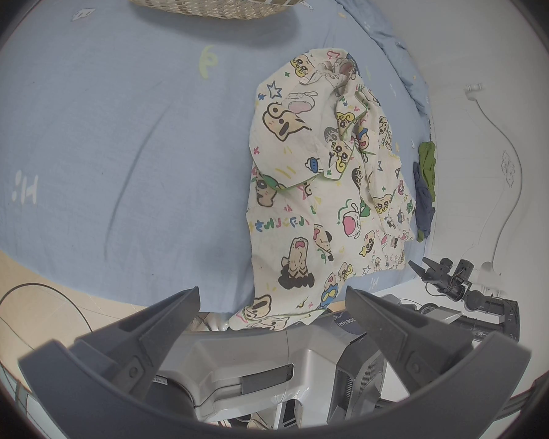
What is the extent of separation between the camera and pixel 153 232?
12.0cm

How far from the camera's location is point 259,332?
0.657ft

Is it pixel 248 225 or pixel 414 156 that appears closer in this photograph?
pixel 248 225

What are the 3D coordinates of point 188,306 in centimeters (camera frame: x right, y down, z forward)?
(-4.8, 5.0, 7.8)

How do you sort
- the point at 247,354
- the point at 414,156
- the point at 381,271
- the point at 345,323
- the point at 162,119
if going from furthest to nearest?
the point at 414,156
the point at 381,271
the point at 345,323
the point at 247,354
the point at 162,119

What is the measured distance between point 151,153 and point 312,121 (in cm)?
18.1

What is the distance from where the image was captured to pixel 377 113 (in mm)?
211

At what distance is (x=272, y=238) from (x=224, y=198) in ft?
0.210

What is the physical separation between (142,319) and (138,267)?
94 millimetres

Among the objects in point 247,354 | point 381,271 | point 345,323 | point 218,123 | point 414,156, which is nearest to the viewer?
point 218,123

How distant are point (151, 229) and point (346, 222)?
24.1cm

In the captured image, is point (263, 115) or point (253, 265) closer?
point (263, 115)

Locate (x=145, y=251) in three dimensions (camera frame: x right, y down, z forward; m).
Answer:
(-0.116, 0.029, 0.117)

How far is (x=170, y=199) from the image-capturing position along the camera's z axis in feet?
0.413

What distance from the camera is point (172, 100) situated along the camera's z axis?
0.112 metres

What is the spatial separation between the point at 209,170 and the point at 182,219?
5.3 cm

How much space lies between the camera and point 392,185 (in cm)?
24.4

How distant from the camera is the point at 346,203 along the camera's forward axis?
0.724 ft

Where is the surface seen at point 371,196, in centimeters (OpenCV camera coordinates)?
(18.1, -4.2, 27.1)

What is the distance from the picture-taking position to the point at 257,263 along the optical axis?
6.75 inches

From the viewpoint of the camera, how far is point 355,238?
24.6cm

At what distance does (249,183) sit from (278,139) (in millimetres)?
53
